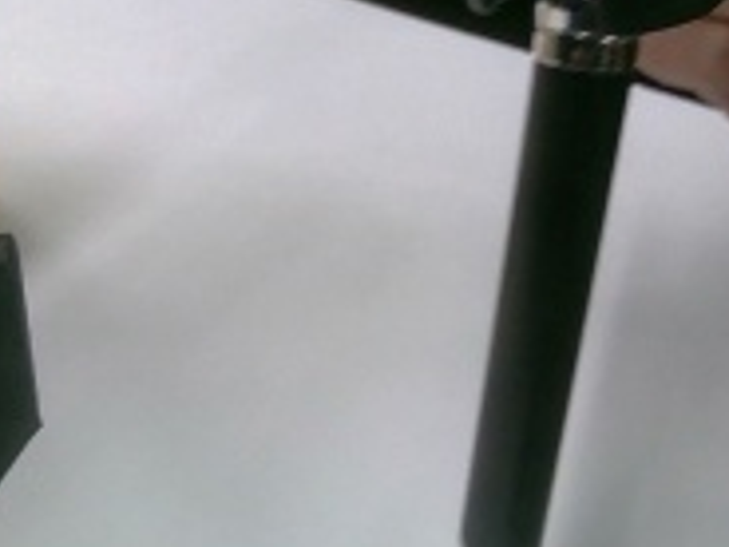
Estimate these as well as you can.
From where the picture was taken, the black handle at (544, 271) is about 11.0 cm away.
Point (255, 418) lies at roughly 24.4 cm from the camera.
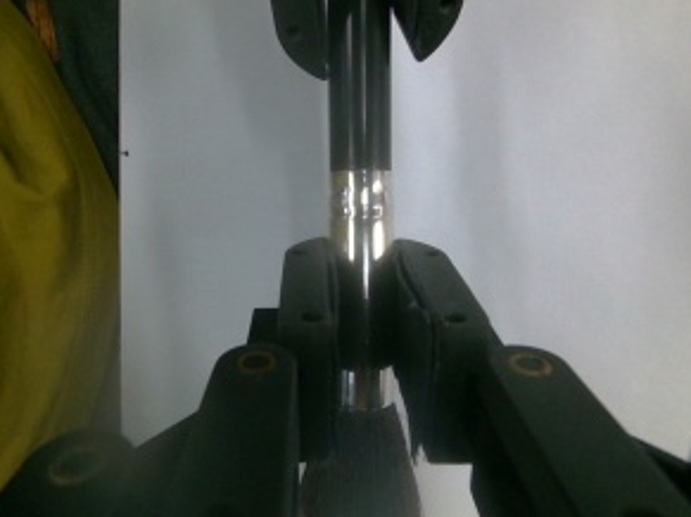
From where the picture was taken, point (333, 65) is about 8.1 cm away.
The brush at (359, 216) lies at roughly 8.3 cm from the camera.
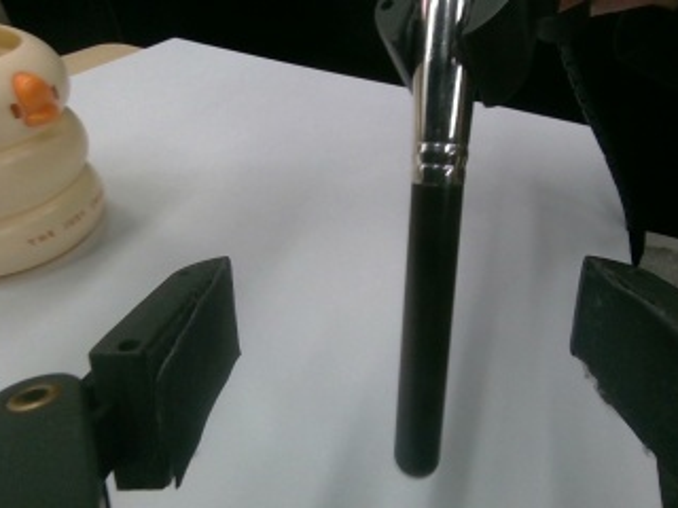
From where the picture was taken, the brush ferrule at (443, 96) is about 10.0 cm away.
Point (18, 85) lies at roughly 19.8 cm from the camera.
